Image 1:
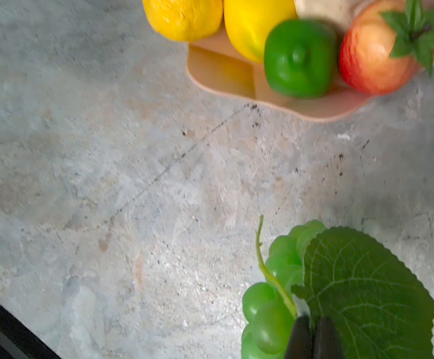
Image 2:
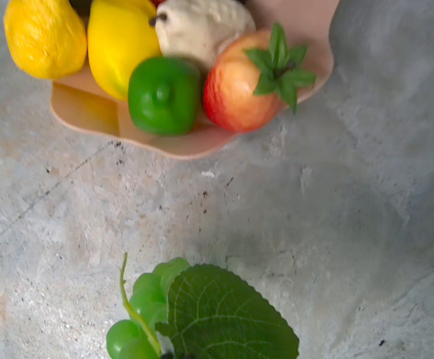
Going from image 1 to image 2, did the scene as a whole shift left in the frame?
yes
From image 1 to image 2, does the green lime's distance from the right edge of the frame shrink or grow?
grow
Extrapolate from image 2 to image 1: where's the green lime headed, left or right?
right
